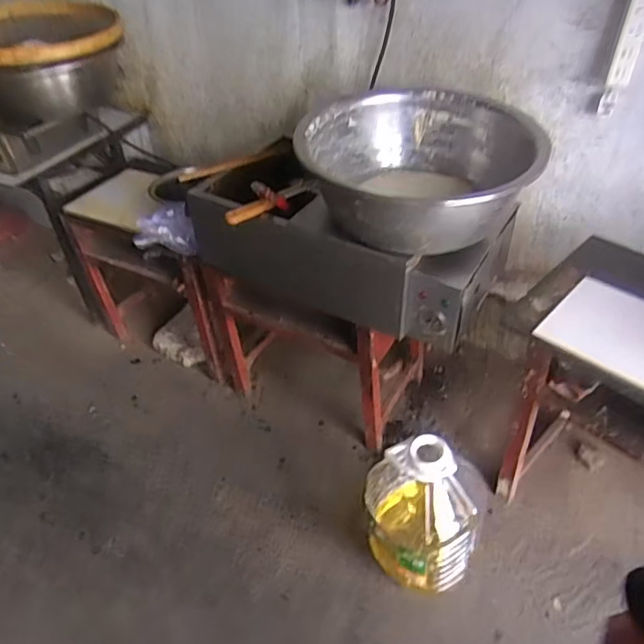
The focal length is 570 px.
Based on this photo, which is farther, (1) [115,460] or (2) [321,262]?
(1) [115,460]

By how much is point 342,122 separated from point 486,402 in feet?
3.04

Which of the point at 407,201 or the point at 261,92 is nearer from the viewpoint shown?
the point at 407,201

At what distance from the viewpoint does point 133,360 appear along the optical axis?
1.99 metres

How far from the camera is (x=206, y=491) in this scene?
63.22 inches

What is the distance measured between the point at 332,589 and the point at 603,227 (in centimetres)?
112.2

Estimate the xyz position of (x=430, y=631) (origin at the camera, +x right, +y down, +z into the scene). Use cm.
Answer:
(24.6, 69.0, 130.6)

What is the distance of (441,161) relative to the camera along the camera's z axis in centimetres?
137.2

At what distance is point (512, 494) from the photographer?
147.4 centimetres

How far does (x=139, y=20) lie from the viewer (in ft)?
5.45

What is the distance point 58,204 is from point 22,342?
56.6 cm

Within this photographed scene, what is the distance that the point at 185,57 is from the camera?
5.526ft

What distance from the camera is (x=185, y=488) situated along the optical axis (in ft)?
5.32

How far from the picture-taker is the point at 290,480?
163.2 centimetres

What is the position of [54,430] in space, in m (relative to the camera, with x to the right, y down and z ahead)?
(-0.800, 0.324, 1.791)

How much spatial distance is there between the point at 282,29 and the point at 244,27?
0.350 ft

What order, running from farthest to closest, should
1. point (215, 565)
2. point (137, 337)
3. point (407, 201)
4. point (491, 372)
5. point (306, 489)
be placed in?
point (137, 337) > point (491, 372) > point (306, 489) > point (215, 565) > point (407, 201)

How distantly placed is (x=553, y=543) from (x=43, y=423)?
1.49 m

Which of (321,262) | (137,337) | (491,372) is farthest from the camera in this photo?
(137,337)

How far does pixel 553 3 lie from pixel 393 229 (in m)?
0.65

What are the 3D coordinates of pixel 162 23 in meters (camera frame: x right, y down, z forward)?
(-0.458, -0.859, 1.639)

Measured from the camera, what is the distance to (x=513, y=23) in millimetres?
1289

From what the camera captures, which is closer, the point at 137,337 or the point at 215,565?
the point at 215,565
